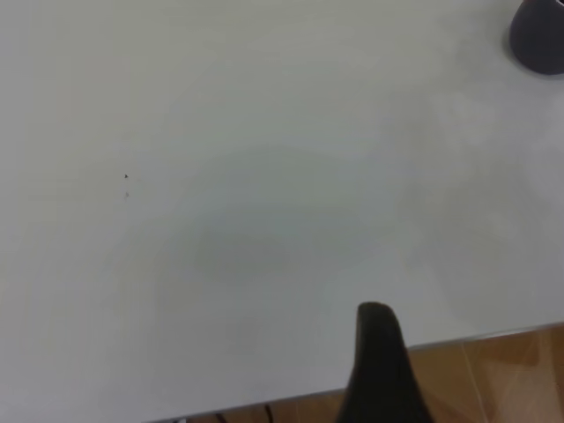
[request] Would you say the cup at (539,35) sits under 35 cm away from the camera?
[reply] no
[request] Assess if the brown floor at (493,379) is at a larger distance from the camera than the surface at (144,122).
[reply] yes
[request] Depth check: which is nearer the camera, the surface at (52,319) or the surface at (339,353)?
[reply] surface at (339,353)
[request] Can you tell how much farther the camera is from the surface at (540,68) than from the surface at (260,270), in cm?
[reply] 10
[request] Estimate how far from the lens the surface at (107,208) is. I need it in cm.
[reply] 53
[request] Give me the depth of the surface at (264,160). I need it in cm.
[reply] 55
